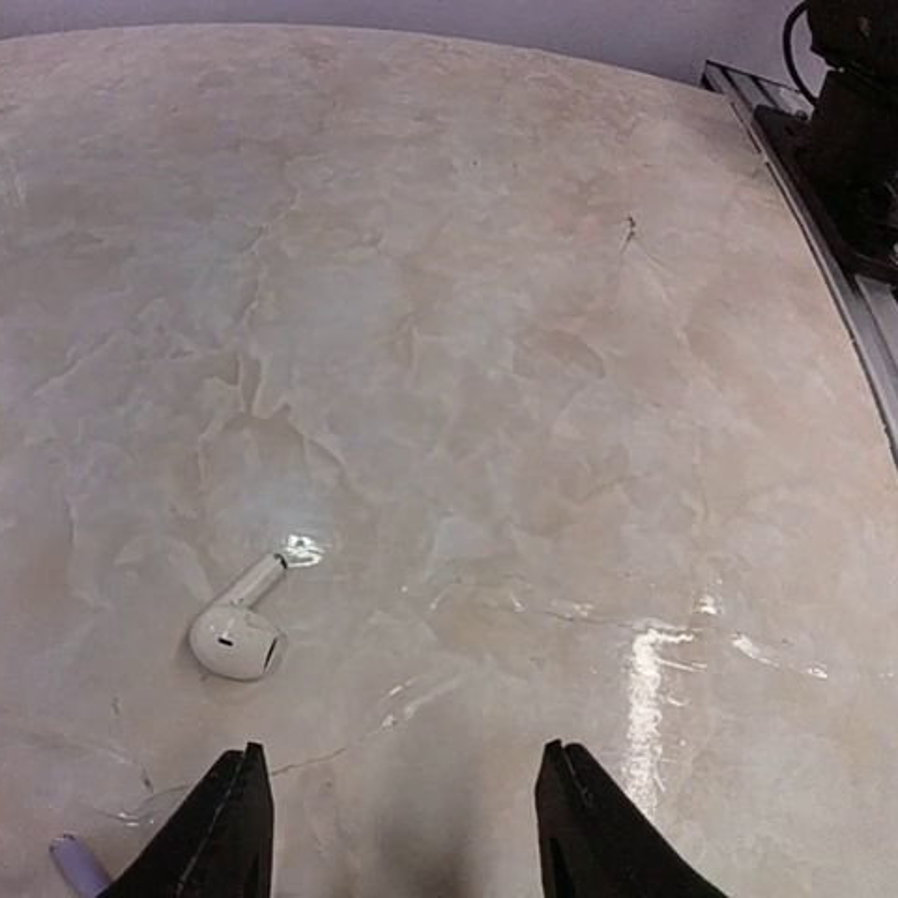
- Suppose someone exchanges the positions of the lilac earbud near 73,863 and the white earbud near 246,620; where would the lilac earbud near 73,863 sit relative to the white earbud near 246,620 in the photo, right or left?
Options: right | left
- right
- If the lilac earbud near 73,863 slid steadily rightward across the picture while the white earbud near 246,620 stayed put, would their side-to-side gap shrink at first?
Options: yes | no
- yes
